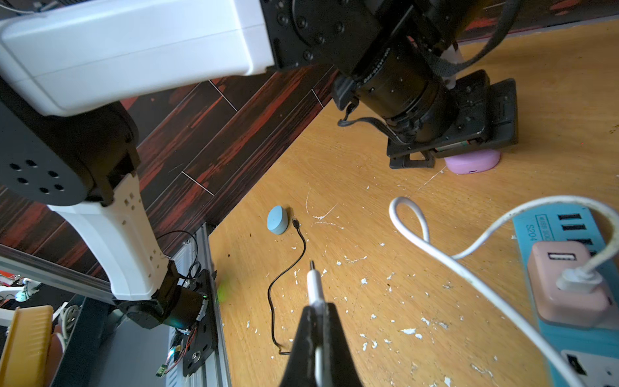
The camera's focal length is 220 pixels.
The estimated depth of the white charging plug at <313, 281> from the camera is 10.6 centimetres.
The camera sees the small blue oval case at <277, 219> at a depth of 44.7 centimetres.
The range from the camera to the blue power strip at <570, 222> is 18.1 centimetres.
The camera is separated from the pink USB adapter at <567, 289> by 13.0 centimetres.
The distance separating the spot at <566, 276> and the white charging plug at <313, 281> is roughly 14.7 centimetres.
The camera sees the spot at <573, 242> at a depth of 14.3 centimetres.
